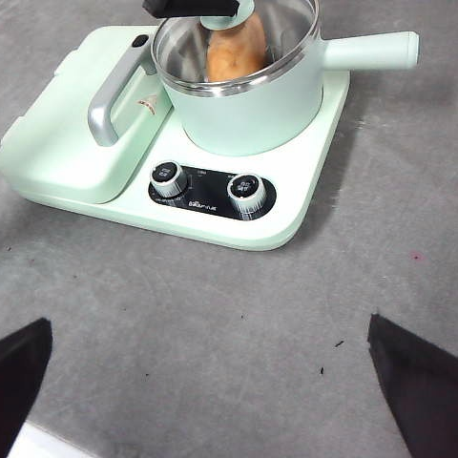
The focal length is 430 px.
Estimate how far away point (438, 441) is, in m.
0.091
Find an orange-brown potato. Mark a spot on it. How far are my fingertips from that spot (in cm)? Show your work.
Where the fingertips would meet: at (213, 331), depth ~ 12.3 cm
Orange-brown potato: at (237, 48), depth ~ 39.3 cm
Ahead = object depth - fingertip depth = 39.3 - 12.3 = 27.0 cm
Right of the fingertips ~ 2.4 cm
Down from the fingertips ~ -19.3 cm
Straight-line distance = sqrt(ahead**2 + right**2 + down**2) = sqrt(27.0**2 + 2.4**2 + (-19.3)**2) = 33.3 cm
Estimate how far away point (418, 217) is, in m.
0.408
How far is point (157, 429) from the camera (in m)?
0.366
